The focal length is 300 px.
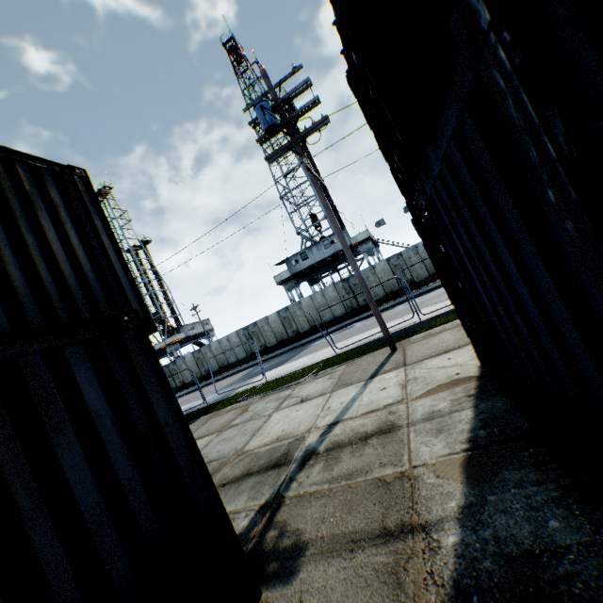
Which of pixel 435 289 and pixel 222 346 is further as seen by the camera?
pixel 222 346

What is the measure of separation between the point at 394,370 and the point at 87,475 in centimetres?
666

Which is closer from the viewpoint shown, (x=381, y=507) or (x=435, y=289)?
(x=381, y=507)

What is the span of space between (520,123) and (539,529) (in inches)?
115

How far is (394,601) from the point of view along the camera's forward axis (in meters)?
2.29

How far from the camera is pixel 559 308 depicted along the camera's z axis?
4.46 ft

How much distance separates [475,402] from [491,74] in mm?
4566

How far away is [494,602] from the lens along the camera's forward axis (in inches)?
79.1

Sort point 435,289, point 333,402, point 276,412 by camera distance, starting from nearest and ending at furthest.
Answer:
point 333,402 → point 276,412 → point 435,289

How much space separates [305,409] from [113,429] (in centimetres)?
584

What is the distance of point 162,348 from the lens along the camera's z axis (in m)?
44.2

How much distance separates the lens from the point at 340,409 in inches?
262

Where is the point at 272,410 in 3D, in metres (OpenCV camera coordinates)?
(-0.86, 3.27, 9.05)

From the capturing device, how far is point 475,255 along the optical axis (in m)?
2.36

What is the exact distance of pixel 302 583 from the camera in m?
2.80

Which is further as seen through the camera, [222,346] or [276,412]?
[222,346]

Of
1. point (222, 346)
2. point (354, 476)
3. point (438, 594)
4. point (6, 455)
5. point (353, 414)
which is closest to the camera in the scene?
point (6, 455)

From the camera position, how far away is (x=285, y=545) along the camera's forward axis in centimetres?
339

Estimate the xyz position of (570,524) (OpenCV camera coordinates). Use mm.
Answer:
(2020, 1673, 2264)

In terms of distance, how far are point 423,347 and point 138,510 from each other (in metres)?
7.65

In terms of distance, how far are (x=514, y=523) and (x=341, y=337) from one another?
54.5ft

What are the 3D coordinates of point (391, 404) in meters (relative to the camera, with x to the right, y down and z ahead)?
(1.70, 1.95, 5.70)

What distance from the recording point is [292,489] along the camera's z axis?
4.42 metres
